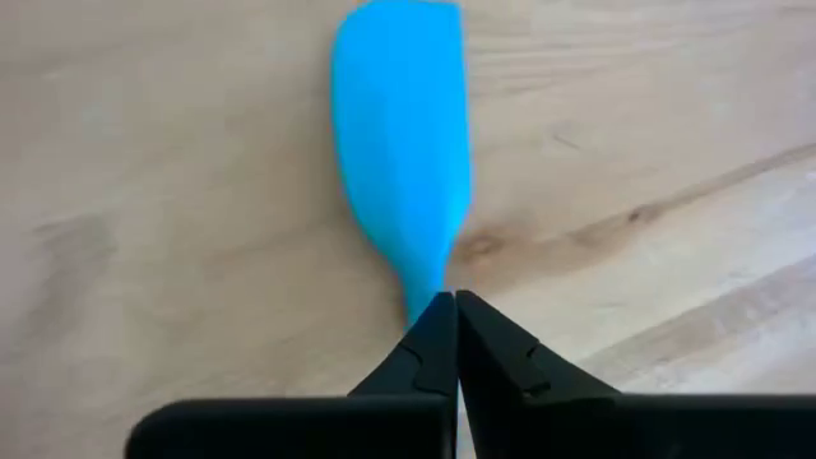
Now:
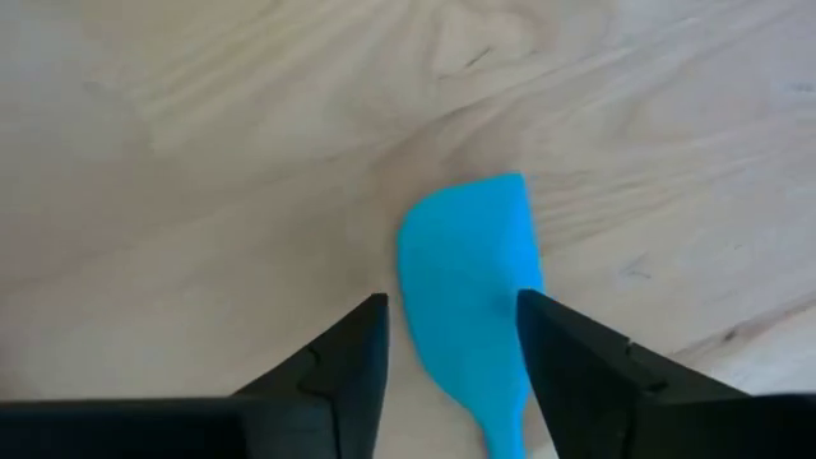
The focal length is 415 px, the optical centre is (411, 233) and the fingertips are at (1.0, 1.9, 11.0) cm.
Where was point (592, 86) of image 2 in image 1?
out of view
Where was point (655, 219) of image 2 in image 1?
[583, 86]
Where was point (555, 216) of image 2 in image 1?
[489, 63]
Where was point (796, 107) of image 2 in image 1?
out of view
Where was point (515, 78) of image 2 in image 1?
out of view
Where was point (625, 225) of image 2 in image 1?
[555, 86]
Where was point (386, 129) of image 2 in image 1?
out of view
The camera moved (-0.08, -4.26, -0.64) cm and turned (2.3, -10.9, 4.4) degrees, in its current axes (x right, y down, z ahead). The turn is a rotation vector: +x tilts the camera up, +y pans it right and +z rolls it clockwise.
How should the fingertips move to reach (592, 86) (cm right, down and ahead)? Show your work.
Same point in image 1: out of view, so can't triangulate
Depth ~ 11.6 cm
Right of the camera = (x - centre x) * depth / focal length = (592 - 411) * 11.6 / 415 = 5.1 cm
Down from the camera = (y - centre y) * depth / focal length = (86 - 233) * 11.6 / 415 = -4.1 cm
Offset = (right, down, depth) - fingertips = (5.1, -4.1, 11.6) - (1.0, 1.9, 11.0) = (4.1, -6.0, 0.6) cm
Would closing now pinch that exact spot? no
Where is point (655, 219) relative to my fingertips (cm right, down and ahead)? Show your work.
Same point in image 1: (583, 86)
Lens distortion: small
With the camera's turn undone = (583, 86) rotated by (-2.3, 10.9, -4.4) degrees = (668, 74)
Shift in y = 74 - 219 = -145 px
Pixels from centre = 74 - 233 = -159 px
Depth = (focal length * move down - pixels from centre * move ahead) / shift = (415 * (-4.26) - (-159) * (-0.64)) / (-145) = (-1767.9 - 101.76) / (-145) = -1869.66 / (-145) = 12.9 cm
Right of the camera = (x - centre x) * depth / focal length = (655 - 411) * 12.9 / 415 = 7.6 cm
Down from the camera = (y - centre y) * depth / focal length = (219 - 233) * 12.9 / 415 = -0.4 cm
Offset = (right, down, depth) - fingertips = (7.6, -0.4, 12.9) - (1.0, 1.9, 11.0) = (6.6, -2.3, 1.9) cm
Would closing now pinch that exact spot? no
